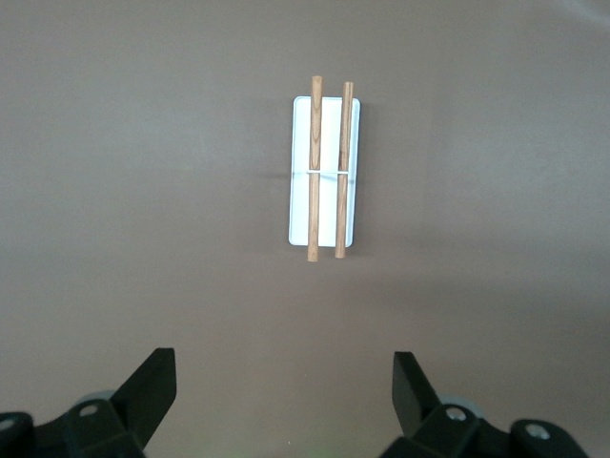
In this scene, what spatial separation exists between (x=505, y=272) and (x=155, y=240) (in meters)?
0.602

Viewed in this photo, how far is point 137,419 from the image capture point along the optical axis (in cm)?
12.1

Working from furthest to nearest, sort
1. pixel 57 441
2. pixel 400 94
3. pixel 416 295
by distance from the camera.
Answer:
pixel 416 295, pixel 400 94, pixel 57 441

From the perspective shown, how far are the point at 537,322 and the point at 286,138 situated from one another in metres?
0.536

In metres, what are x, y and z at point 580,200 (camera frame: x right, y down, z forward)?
(0.456, -0.054, 0.612)

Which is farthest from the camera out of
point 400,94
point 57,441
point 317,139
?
point 400,94

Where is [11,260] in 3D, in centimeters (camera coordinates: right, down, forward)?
(-51.7, 4.7, 63.9)

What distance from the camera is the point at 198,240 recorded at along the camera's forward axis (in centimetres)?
63.1

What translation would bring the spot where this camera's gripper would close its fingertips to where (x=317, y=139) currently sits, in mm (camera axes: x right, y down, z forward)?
(23, -183, 314)

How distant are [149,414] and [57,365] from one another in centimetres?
68.8

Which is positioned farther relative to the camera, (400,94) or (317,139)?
(400,94)

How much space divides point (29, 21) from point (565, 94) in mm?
867

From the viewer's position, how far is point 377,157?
0.608 m

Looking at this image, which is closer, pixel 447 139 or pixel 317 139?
pixel 317 139

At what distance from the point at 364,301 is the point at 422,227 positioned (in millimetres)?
160

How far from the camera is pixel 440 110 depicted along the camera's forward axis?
23.47 inches

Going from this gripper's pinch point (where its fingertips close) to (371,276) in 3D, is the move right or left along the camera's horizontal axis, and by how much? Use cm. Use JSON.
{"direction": "right", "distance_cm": 11.9}

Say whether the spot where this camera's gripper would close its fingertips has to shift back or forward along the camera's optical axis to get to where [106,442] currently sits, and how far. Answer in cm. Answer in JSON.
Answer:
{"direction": "back", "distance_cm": 7.1}

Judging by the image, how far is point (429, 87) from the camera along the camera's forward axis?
1.941 feet

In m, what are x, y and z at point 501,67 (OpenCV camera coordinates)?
(0.310, -0.265, 0.586)

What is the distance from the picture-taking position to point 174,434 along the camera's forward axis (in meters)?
0.678

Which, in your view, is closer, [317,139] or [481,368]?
[317,139]

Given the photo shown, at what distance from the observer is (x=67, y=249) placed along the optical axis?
63.5 centimetres

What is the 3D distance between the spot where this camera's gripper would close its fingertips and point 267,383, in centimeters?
54.3

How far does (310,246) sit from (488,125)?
1.191 feet

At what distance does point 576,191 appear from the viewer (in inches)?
24.01

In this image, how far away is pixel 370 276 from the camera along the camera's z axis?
0.634m
